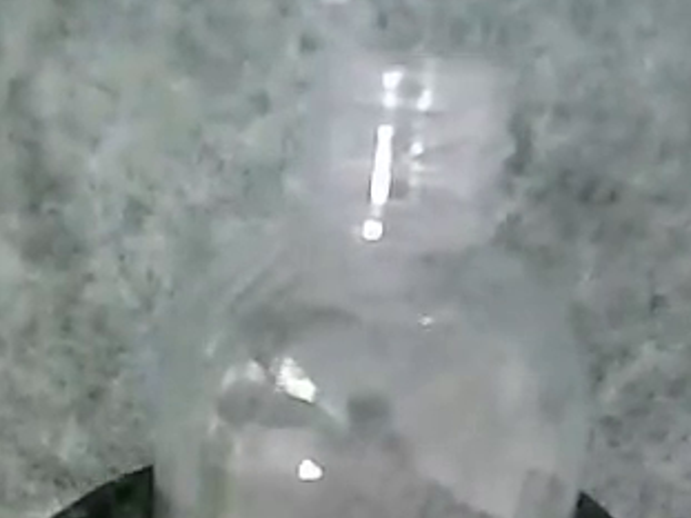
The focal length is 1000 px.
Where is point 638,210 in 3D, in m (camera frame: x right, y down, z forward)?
(0.036, -0.006, 0.127)

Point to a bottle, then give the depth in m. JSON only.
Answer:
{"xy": [376, 365], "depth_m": 0.120}

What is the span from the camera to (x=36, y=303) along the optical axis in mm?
124

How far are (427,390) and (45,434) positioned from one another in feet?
0.166

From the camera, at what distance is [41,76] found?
0.380ft

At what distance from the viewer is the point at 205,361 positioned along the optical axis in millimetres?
126

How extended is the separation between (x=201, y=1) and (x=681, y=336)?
74 millimetres

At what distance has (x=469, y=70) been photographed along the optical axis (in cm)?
12.0

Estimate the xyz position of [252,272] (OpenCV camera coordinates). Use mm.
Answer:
(-12, 2, 124)

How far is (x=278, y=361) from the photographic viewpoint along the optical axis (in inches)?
4.75

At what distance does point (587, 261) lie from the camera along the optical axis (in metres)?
0.128

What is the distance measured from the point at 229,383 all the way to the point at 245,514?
0.057 ft

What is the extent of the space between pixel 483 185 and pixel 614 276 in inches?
0.84

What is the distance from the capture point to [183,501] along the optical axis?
0.410 ft

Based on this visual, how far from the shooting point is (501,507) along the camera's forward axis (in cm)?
12.7
